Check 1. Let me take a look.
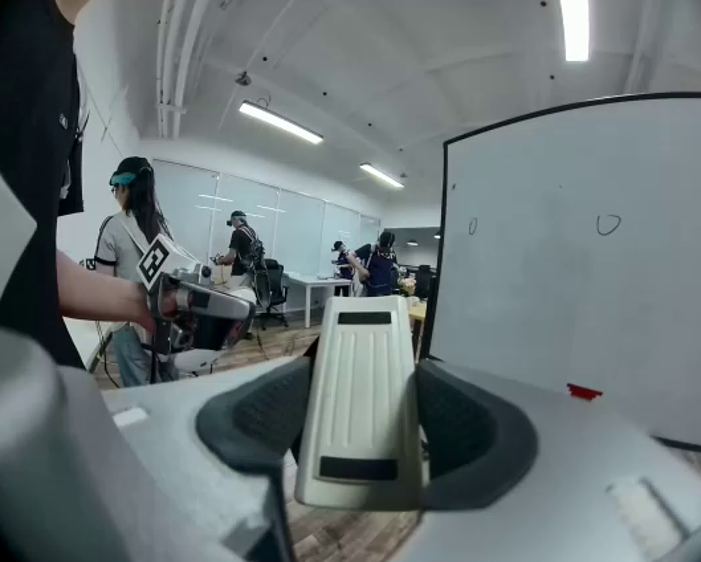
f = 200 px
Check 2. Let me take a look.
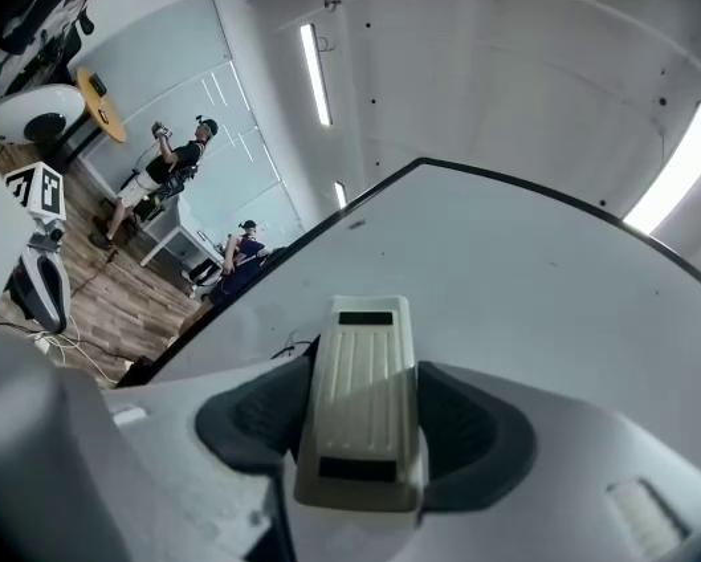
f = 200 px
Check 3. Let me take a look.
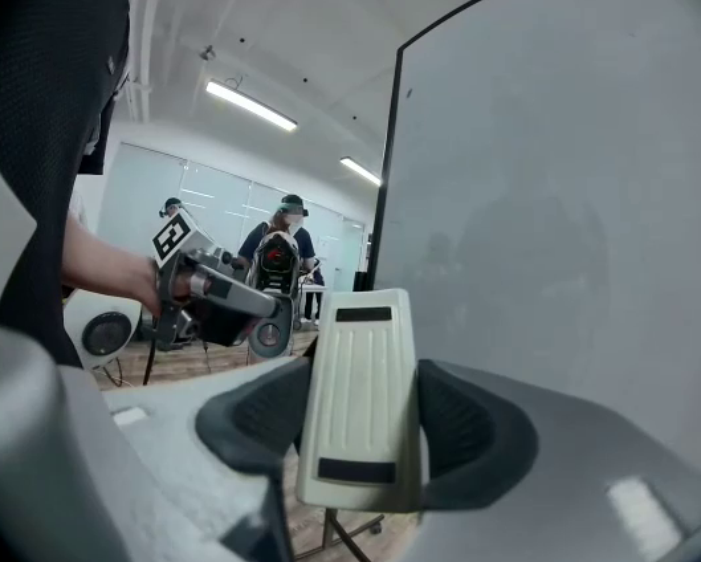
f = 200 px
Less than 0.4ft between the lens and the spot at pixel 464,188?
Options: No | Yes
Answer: No
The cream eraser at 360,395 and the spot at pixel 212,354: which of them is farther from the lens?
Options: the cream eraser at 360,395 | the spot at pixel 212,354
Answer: the spot at pixel 212,354
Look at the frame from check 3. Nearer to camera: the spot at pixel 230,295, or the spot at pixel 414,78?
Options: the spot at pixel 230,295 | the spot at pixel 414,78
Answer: the spot at pixel 230,295
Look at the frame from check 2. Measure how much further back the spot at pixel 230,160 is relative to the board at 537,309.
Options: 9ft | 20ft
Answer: 9ft
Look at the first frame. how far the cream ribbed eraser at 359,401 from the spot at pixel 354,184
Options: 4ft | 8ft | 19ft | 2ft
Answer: 19ft
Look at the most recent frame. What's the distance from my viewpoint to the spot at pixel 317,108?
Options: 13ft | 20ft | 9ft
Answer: 9ft
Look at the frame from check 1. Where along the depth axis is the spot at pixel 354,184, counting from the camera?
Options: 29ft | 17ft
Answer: 17ft
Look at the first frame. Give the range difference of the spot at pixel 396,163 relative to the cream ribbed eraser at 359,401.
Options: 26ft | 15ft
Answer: 15ft
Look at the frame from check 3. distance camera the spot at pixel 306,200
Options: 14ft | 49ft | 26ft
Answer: 14ft
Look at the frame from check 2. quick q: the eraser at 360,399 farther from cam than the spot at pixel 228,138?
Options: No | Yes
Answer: No
